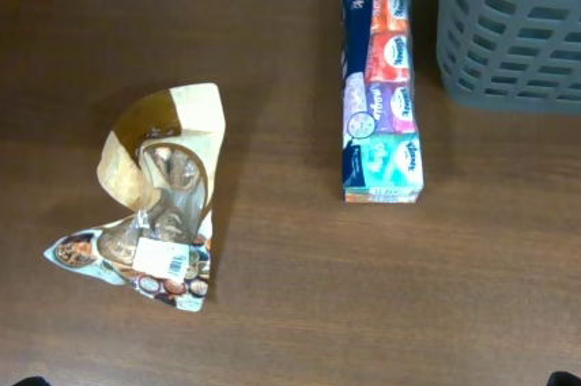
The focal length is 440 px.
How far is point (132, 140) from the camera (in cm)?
41.8
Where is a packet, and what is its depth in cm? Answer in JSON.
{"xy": [146, 252], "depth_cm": 40.5}
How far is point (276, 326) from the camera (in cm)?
43.0
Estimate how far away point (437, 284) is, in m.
0.430
